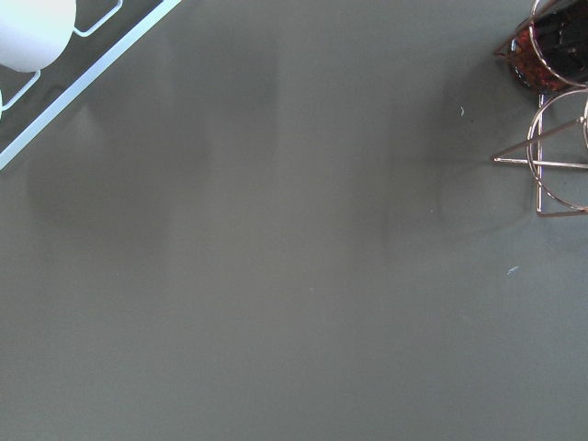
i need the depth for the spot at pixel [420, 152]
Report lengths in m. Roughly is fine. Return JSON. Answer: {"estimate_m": 0.36}
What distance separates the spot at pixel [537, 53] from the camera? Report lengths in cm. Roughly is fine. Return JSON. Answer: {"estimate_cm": 30}
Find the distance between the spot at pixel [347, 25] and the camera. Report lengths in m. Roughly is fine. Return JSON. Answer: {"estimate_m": 0.36}
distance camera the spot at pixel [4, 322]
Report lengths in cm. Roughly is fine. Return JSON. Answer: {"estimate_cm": 34}
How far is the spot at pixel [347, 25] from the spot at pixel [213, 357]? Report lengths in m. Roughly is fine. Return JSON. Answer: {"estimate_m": 0.30}
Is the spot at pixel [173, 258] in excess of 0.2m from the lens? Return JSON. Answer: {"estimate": true}
